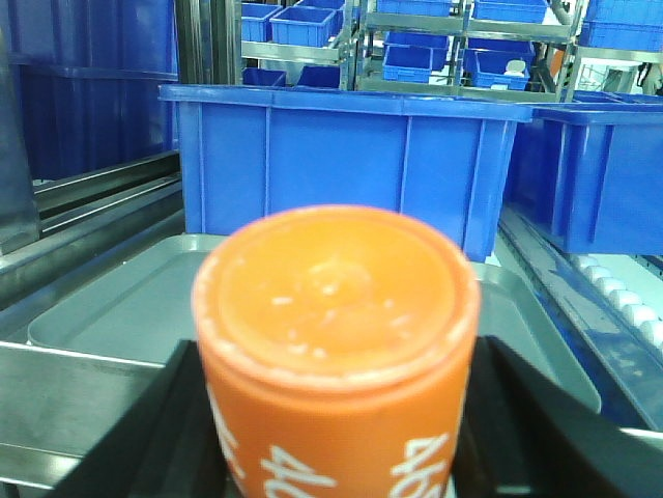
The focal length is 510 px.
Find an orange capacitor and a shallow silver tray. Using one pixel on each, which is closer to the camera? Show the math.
Orange capacitor: at (338, 353), depth ≈ 7.1 cm
Shallow silver tray: at (124, 302), depth ≈ 41.6 cm
Depths: 7.1 < 41.6
Answer: orange capacitor
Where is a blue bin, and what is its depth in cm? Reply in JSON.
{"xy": [342, 165], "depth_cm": 51.4}
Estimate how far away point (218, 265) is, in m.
0.087
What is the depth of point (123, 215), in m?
0.610
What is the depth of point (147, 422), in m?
0.083
